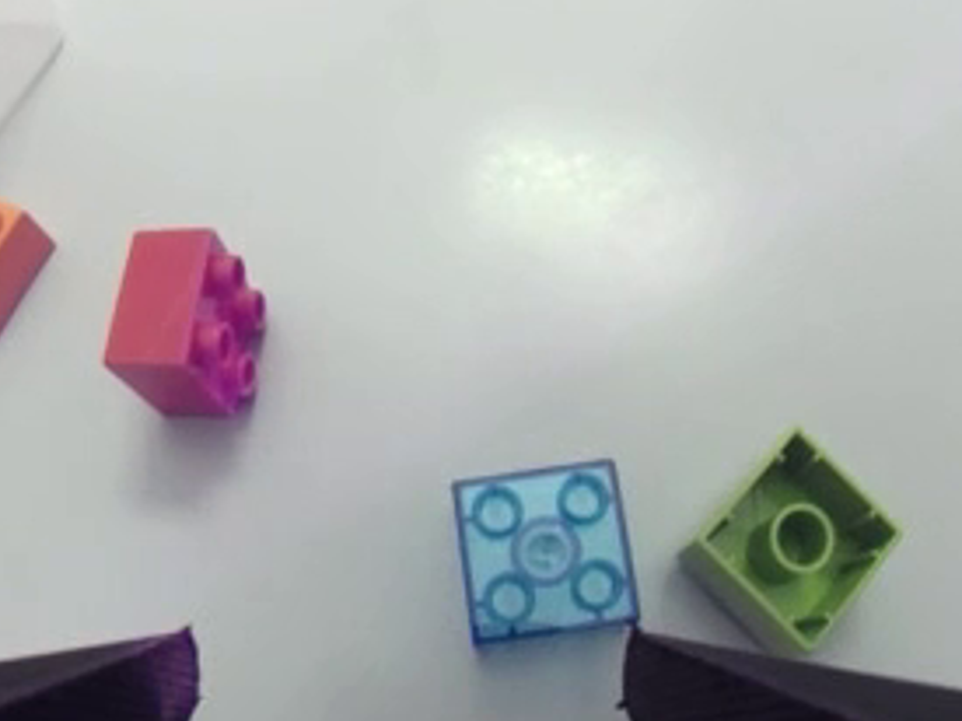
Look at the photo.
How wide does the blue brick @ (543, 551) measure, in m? 0.03 m
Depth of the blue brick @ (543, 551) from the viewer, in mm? 144 mm
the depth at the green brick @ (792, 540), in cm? 14 cm
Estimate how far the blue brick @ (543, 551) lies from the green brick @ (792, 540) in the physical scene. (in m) 0.05 m
